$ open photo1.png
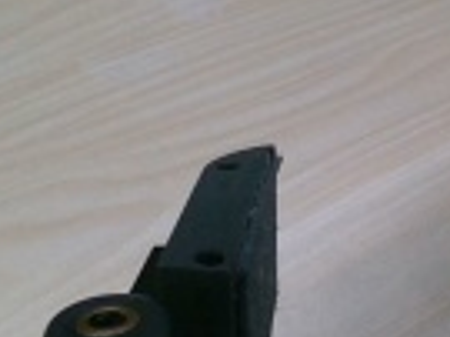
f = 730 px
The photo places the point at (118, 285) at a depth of 25 cm.
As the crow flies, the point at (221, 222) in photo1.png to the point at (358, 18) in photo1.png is 28 cm.
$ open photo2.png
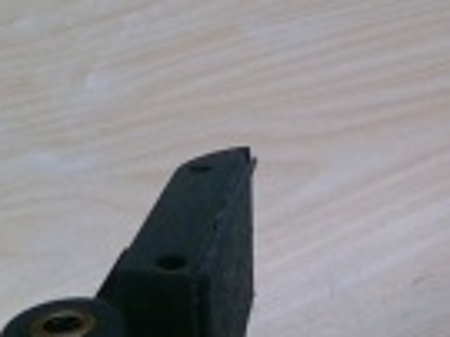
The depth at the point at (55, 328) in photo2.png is 8 cm.
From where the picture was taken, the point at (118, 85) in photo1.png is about 32 cm away.
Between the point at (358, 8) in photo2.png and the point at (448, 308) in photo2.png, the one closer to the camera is the point at (448, 308) in photo2.png.
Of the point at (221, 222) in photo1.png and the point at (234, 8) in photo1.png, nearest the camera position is the point at (221, 222) in photo1.png.
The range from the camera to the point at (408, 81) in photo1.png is 33 cm.
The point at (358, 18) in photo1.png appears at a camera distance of 36 cm.
